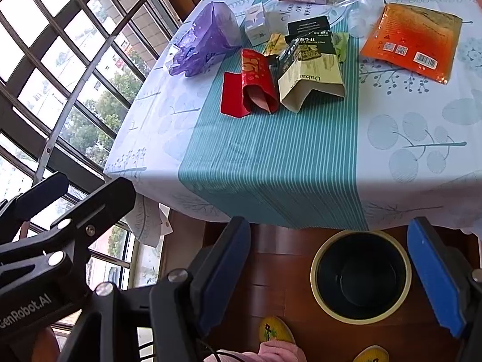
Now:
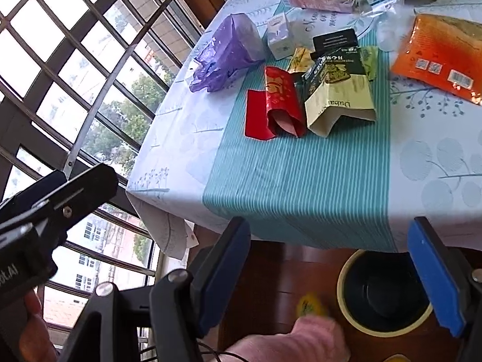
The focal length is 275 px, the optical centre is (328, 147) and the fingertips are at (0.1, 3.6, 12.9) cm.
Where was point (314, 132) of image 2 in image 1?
[286, 107]
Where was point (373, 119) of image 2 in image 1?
[342, 95]
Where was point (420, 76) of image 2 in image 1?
[388, 57]
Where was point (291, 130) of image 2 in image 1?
[264, 106]
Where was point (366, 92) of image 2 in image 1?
[336, 70]
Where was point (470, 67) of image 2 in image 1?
[435, 50]
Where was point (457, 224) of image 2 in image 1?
[423, 192]
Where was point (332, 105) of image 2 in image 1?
[303, 78]
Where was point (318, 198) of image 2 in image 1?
[289, 169]
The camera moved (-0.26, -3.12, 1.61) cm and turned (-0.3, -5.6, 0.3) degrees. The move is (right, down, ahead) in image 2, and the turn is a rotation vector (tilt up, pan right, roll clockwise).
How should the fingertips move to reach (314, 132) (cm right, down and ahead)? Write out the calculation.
In image 1: (286, 107)
Lens distortion: small
Corrected for the turn = (286, 107) rotated by (0.3, 5.6, -0.3) degrees = (313, 106)
Parallax in y = 106 - 132 = -26 px
Pixels from centre = 106 - 147 = -41 px
Depth = (focal length · move down - pixels from centre · move ahead) / parallax = (275 · (-3.12) - (-41) · 1.61) / (-26) = (-858 - (-66.01)) / (-26) = -791.99 / (-26) = 30.5 cm
Right of the camera = (x - centre x) · depth / focal length = (314 - 328) · 30.5 / 275 = -1.6 cm
Down from the camera = (y - centre y) · depth / focal length = (132 - 147) · 30.5 / 275 = -1.7 cm
From the fingertips = (right, down, depth) - fingertips = (-1.6, -1.7, 30.5) - (0.1, 3.6, 12.9) = (-1.7, -5.3, 17.6) cm
Would the fingertips close on that exact spot? no
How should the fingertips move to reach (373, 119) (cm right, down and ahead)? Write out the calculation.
In image 1: (342, 95)
Lens distortion: small
Corrected for the turn = (342, 95) rotated by (0.3, 5.6, -0.3) degrees = (369, 93)
Parallax in y = 93 - 119 = -26 px
Pixels from centre = 93 - 147 = -54 px
Depth = (focal length · move down - pixels from centre · move ahead) / parallax = (275 · (-3.12) - (-54) · 1.61) / (-26) = (-858 - (-86.94)) / (-26) = -771.06 / (-26) = 29.7 cm
Right of the camera = (x - centre x) · depth / focal length = (373 - 328) · 29.7 / 275 = 4.9 cm
Down from the camera = (y - centre y) · depth / focal length = (119 - 147) · 29.7 / 275 = -3.0 cm
From the fingertips = (right, down, depth) - fingertips = (4.9, -3.0, 29.7) - (0.1, 3.6, 12.9) = (4.8, -6.6, 16.8) cm
Would the fingertips close on that exact spot? no
